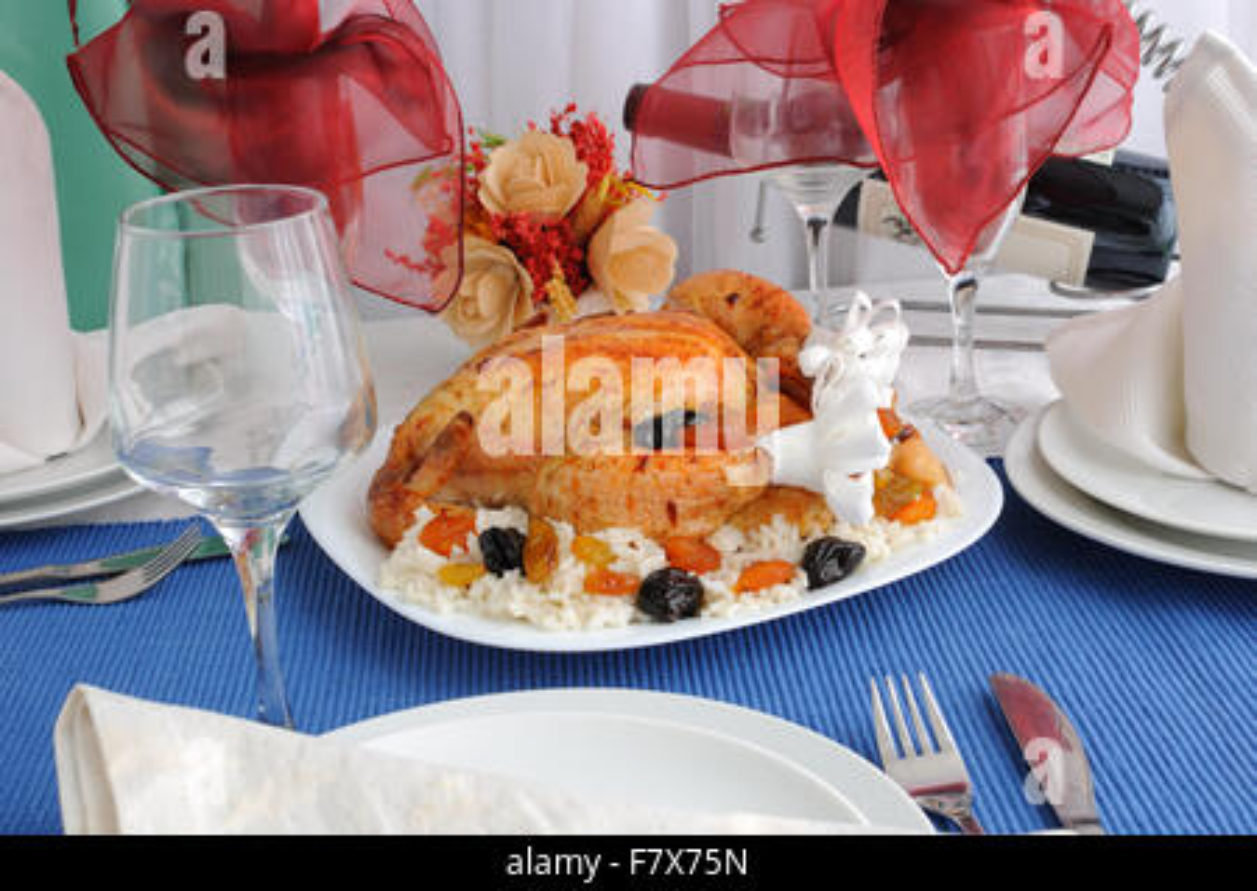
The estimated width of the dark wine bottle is 6.8 cm.
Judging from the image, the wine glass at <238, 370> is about 17.5 cm long.
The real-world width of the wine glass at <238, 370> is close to 8.3 cm.
